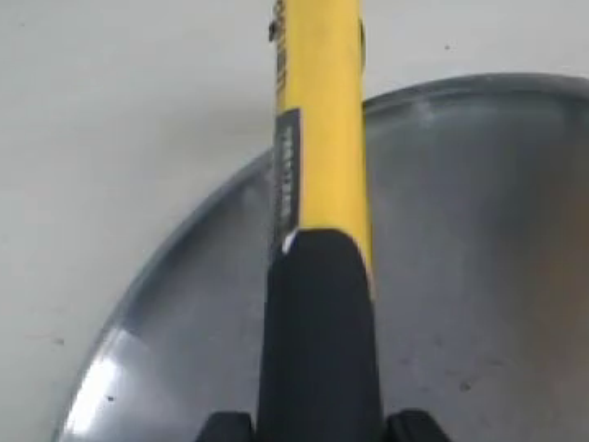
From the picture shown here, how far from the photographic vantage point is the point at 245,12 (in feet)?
1.184

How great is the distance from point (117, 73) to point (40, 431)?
0.183 meters

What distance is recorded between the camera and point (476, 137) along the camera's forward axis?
22.5cm

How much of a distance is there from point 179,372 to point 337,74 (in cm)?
15.0

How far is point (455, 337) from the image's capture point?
21.0cm

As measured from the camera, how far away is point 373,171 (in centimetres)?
24.6

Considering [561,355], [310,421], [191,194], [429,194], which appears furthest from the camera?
[191,194]

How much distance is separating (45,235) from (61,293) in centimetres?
4.1

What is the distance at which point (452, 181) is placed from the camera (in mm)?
229

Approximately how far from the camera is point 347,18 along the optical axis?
0.456 feet

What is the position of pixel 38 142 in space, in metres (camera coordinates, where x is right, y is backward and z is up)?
(-0.128, -0.412, 0.039)

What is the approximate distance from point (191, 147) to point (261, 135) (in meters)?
0.038

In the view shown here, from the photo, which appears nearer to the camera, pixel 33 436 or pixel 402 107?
pixel 402 107

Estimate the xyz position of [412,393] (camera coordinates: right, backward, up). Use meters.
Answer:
(0.031, -0.210, -0.045)

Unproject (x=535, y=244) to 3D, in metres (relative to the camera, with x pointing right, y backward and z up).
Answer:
(0.062, -0.206, -0.006)

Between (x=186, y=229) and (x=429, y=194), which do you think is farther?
(x=186, y=229)

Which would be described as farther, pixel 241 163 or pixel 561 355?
pixel 241 163

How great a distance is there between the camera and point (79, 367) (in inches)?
11.87

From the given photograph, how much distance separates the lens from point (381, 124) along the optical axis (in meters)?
0.247

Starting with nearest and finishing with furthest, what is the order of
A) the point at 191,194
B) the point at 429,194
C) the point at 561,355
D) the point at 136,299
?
the point at 561,355 → the point at 429,194 → the point at 136,299 → the point at 191,194

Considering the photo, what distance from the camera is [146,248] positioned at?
0.315m

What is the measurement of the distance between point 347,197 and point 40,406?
0.221 metres
